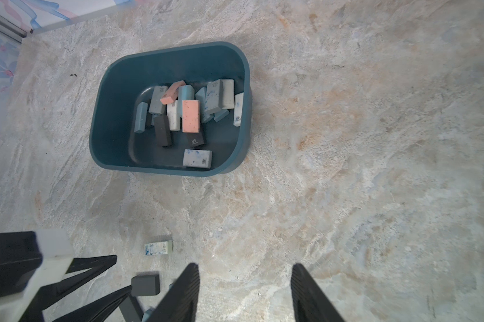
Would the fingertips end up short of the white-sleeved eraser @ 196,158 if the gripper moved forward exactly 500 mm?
no
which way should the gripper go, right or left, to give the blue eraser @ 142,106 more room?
right
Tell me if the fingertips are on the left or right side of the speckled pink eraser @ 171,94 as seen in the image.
right
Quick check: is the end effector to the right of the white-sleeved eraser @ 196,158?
yes
